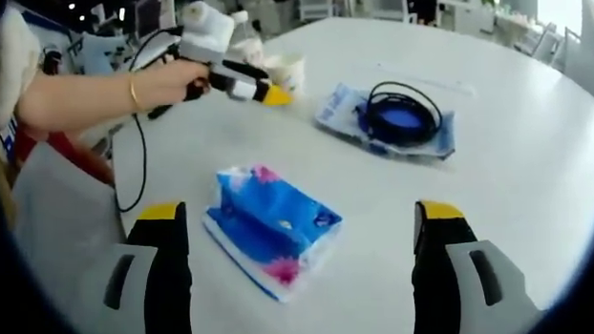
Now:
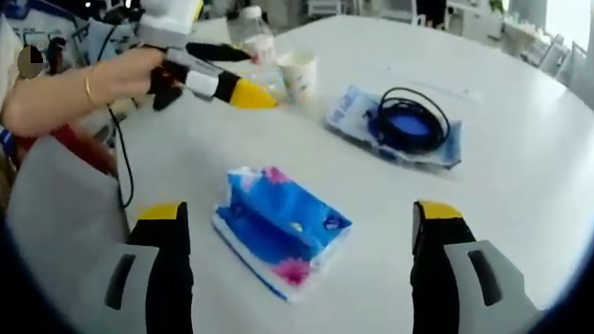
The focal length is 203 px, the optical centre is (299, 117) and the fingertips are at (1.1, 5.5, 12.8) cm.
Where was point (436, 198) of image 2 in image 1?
[437, 198]
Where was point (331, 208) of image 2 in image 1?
[322, 205]
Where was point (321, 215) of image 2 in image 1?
[312, 212]
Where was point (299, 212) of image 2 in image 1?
[289, 210]
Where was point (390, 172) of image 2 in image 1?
[381, 166]
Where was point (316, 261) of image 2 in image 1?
[303, 258]
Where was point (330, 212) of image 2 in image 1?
[321, 209]
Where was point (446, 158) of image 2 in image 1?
[440, 149]
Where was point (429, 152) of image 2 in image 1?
[422, 143]
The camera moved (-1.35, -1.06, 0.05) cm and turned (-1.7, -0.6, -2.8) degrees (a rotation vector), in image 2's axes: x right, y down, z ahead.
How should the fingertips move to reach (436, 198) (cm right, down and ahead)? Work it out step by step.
In image 1: (437, 198)
Lens distortion: too large to triangulate
Depth: about 18.3 cm
Right of the camera: about 16.1 cm
Down from the camera: about 9.6 cm
From the fingertips = (right, down, depth) - fingertips = (16.1, 9.6, 18.3) - (1.1, 5.5, 12.8) = (15.0, 4.1, 5.5) cm
Between the fingers? no
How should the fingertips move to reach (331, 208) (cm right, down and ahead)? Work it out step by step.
In image 1: (322, 205)
Lens distortion: too large to triangulate
Depth: about 19.7 cm
Right of the camera: about 3.5 cm
Down from the camera: about 9.7 cm
From the fingertips = (right, down, depth) - fingertips = (3.5, 9.7, 19.7) - (1.1, 5.5, 12.8) = (2.4, 4.2, 6.9) cm
Between the fingers? no
